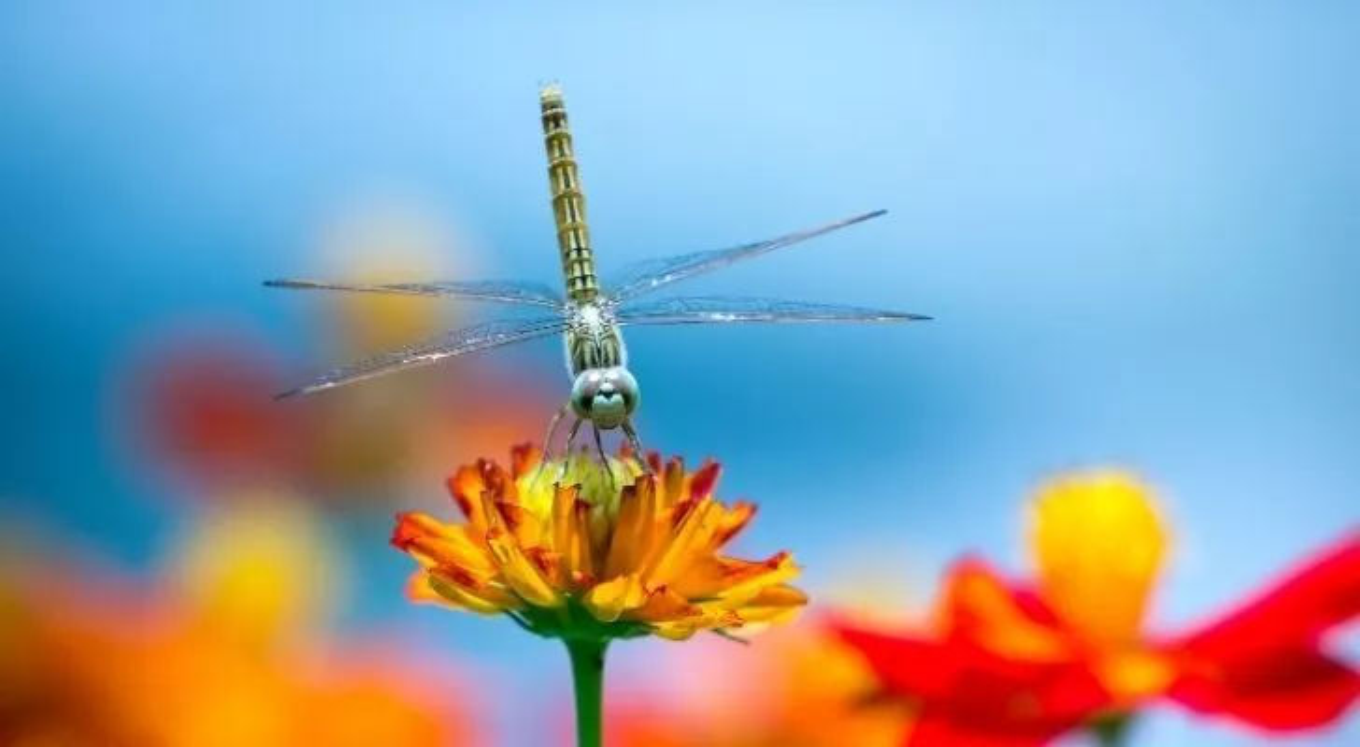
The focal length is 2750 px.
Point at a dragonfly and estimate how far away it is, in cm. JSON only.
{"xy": [591, 303], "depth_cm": 27.6}
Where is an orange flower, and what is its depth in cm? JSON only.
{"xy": [595, 551], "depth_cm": 26.0}
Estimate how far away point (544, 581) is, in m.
0.252
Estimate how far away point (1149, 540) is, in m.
0.372
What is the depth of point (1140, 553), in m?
0.368
